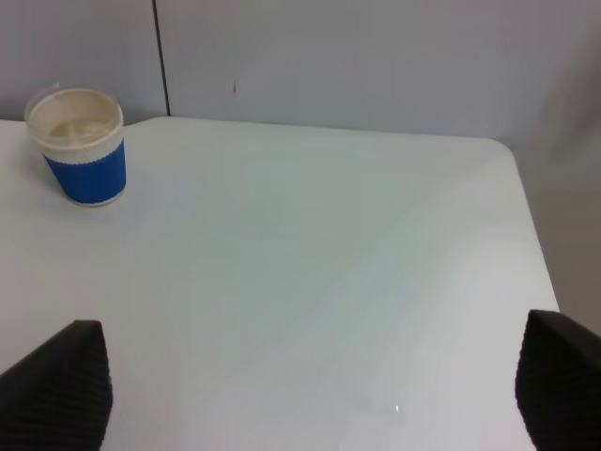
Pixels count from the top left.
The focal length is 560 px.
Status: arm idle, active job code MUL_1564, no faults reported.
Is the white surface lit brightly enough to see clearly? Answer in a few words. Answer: Yes, it's clearly lit.
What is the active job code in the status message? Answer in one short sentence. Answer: The active job code is MUL_1564.
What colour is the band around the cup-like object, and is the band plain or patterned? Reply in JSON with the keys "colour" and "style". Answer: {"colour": "blue", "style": "plain"}
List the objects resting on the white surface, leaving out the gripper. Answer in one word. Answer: Cup
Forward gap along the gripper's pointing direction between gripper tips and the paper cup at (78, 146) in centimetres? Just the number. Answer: 36
